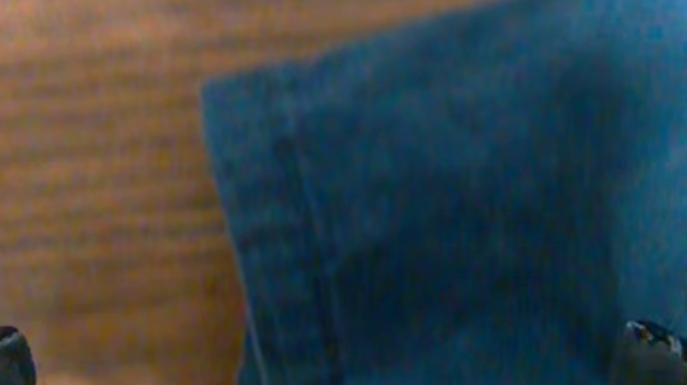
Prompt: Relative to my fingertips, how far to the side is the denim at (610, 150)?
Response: Right by 2.0 inches.

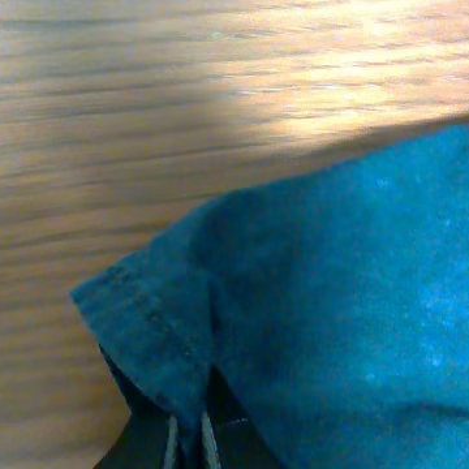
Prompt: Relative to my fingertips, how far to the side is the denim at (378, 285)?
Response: Right by 1.9 inches.

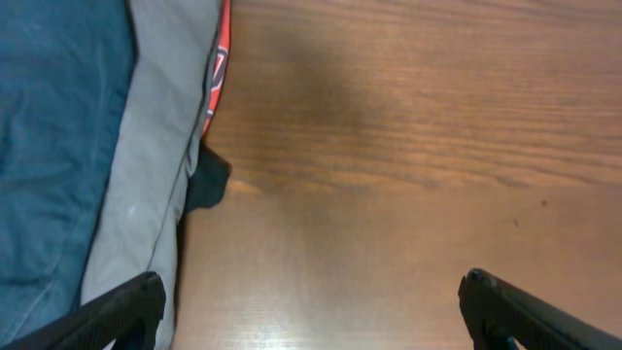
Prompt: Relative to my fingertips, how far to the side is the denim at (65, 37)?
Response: Left by 8.8 inches.

